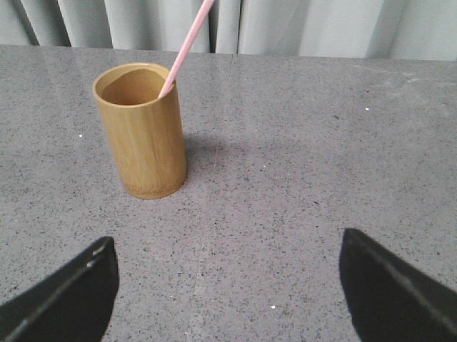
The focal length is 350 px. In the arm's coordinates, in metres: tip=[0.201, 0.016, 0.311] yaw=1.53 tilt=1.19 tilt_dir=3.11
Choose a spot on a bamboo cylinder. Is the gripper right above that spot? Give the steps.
Bamboo cylinder: at (143, 126)
Spot straight below the gripper: below the image
Error right in the image: about -0.083 m
Error up in the image: about 0.196 m
Image right, in the arm's axes = (cos(yaw), sin(yaw)) = (cos(1.53), sin(1.53)) = (0.041, 0.999)
Image up, in the arm's axes = (-sin(yaw), cos(yaw)) = (-0.999, 0.041)
Move = error right * image right + error up * image up = -0.083 * (0.041, 0.999) + 0.196 * (-0.999, 0.041) = (-0.199, -0.075) m
Goal = tip + move = (0.201, 0.016) + (-0.199, -0.075) = (0.002, -0.059) m
Length of the move = sqrt((-0.199)^2 + (-0.075)^2) = 0.213 m
Lined up (within 0.02 m)? 0.213 >= 0.02, so no
